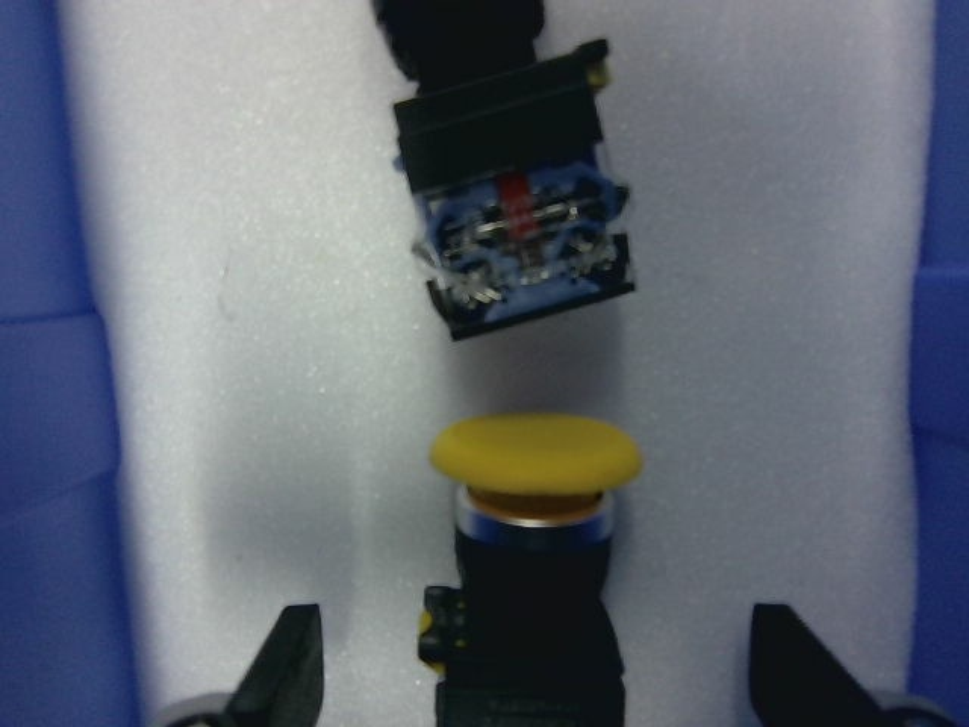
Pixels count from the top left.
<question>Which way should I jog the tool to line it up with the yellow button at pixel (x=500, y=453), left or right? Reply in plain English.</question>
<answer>Measured against the claw, the yellow button at pixel (x=500, y=453) lies left.</answer>
